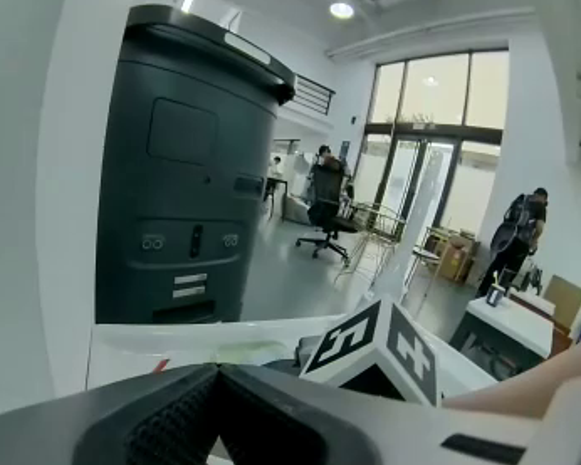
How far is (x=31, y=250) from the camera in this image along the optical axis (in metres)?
0.062

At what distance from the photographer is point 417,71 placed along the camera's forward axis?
5.234m

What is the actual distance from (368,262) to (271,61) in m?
2.933

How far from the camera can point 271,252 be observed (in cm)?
278.4

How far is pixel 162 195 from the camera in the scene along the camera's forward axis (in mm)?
489

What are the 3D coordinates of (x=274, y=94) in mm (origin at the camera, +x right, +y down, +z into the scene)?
(-28, -376, 657)

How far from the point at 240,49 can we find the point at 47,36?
51.8 centimetres

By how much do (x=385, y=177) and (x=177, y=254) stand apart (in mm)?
5966

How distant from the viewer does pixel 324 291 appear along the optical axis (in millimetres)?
2210

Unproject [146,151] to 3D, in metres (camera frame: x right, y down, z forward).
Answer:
(-0.277, -0.168, 0.437)

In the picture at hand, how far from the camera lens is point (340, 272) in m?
2.687

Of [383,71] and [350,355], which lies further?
[383,71]

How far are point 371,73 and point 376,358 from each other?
24.356ft

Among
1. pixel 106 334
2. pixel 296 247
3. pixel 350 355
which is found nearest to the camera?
pixel 350 355

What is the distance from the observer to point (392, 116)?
18.893 feet

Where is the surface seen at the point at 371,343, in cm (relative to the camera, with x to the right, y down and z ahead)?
(4.3, 5.5, 12.6)

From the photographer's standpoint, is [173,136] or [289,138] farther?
[289,138]

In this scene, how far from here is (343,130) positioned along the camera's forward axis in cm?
631.8

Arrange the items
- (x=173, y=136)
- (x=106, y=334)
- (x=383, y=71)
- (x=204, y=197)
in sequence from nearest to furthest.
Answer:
(x=106, y=334), (x=173, y=136), (x=204, y=197), (x=383, y=71)

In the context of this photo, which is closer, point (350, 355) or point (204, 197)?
point (350, 355)

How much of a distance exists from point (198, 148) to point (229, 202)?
16.7cm

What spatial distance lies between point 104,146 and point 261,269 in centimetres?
199.5

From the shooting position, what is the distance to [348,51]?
5.645 m
